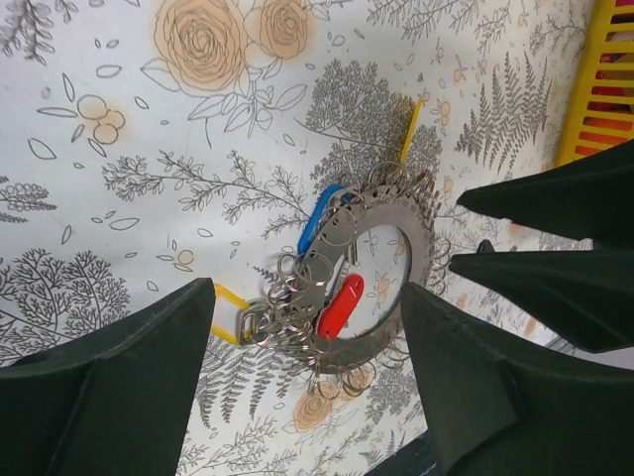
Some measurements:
Q1. How much left-right adjustment before the fingers are lined up with the yellow basket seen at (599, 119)? (Unit: inches)
A1. 11.3 inches to the right

Q2. Quick sanity check: is the red key closer than 10 inches to the end effector tips? Write 1 for yes and 0 for no.
A2. 1

Q3. In the approach direction, what's the distance between the fingertips and the yellow basket? (Unit: inches)
A3. 10.1 inches

